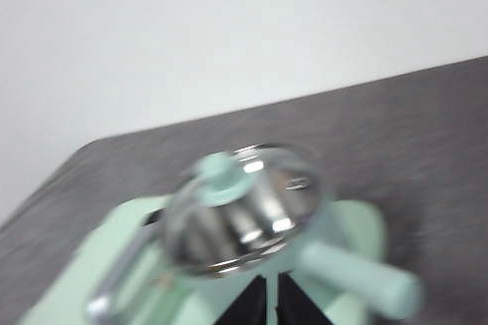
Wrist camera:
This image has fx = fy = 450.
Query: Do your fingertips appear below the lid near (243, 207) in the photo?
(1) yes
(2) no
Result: 1
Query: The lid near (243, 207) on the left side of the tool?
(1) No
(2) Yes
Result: 2
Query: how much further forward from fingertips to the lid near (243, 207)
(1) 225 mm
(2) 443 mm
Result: 1
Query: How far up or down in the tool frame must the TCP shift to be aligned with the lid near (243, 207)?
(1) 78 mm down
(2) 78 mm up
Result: 1
